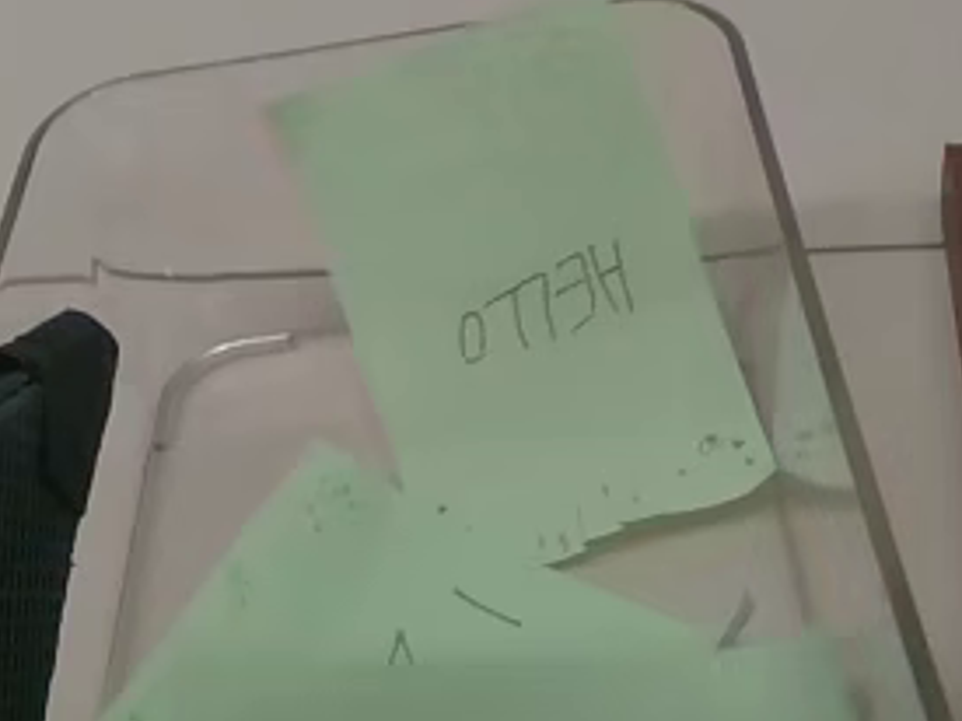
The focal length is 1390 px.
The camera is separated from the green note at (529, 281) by 20.6 cm.
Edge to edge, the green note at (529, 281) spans 5.4 cm.
